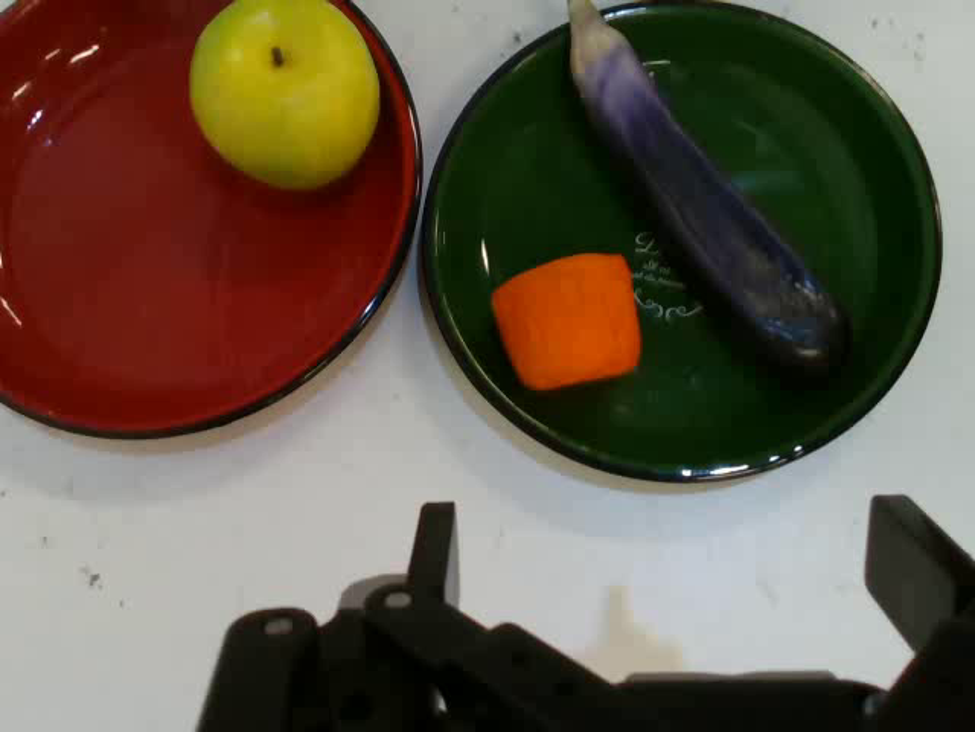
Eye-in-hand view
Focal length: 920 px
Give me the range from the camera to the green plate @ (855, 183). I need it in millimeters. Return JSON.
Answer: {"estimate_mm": 435}
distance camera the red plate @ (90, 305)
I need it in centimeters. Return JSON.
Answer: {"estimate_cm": 45.1}
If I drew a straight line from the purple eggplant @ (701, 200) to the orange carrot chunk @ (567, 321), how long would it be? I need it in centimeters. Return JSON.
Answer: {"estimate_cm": 8.6}
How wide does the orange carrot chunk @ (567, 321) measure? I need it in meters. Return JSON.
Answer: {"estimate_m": 0.060}
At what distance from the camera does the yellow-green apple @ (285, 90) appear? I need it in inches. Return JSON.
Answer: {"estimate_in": 15.6}
